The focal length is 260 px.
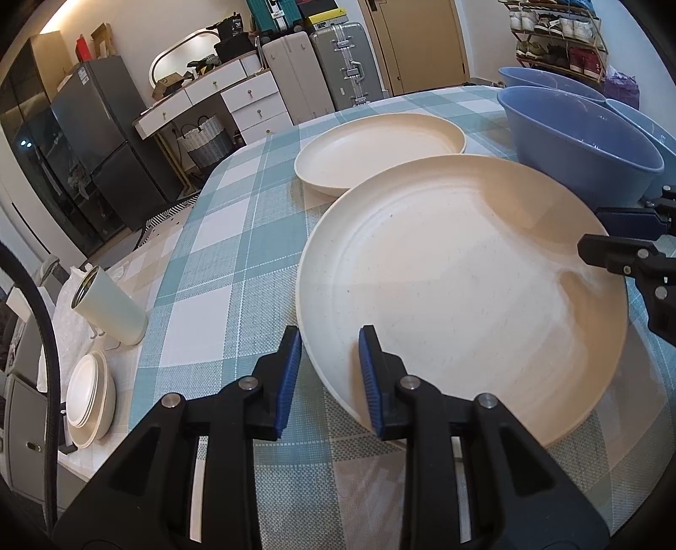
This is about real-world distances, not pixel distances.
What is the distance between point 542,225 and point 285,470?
0.221m

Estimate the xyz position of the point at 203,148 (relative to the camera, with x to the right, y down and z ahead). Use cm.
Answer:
(-85.1, -77.2, 145.5)

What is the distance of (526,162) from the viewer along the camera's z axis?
148 mm

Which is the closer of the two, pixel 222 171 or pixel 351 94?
pixel 222 171

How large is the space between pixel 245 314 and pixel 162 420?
13.5 centimetres

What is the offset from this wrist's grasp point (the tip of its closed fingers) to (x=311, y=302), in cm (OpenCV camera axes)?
(-1.0, -1.4, 0.5)

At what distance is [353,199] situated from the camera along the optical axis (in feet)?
0.585

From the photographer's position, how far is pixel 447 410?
0.063 metres

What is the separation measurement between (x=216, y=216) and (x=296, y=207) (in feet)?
0.406

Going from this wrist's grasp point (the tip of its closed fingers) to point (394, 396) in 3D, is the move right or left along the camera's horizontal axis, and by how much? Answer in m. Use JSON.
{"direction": "right", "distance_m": 0.020}

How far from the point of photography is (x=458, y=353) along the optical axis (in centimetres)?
11.5

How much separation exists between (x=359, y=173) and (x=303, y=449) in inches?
10.03

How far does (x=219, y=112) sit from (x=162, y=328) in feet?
6.387

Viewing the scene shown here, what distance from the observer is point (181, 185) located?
5.795 ft

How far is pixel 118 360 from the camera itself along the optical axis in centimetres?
30.9

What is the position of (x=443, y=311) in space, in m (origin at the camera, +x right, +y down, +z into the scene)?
(0.062, 0.026, 0.132)

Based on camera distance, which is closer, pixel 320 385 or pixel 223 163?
pixel 320 385

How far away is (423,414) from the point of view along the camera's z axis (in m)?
0.059

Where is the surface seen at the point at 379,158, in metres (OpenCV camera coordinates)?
(0.055, -0.120, 0.276)

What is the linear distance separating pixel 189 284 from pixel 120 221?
2.190m

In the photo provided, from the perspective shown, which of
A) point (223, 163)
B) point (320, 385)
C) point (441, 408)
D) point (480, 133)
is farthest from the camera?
point (223, 163)

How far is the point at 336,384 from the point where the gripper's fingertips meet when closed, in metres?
0.032

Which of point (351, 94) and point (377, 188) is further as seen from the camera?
point (351, 94)

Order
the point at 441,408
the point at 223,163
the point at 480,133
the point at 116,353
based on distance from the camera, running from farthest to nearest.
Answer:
the point at 223,163 → the point at 116,353 → the point at 480,133 → the point at 441,408

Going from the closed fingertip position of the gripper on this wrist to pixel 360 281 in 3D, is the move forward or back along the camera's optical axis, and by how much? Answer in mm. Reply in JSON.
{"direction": "forward", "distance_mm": 25}

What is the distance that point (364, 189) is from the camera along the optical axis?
0.182 metres

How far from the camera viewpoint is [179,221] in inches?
56.38
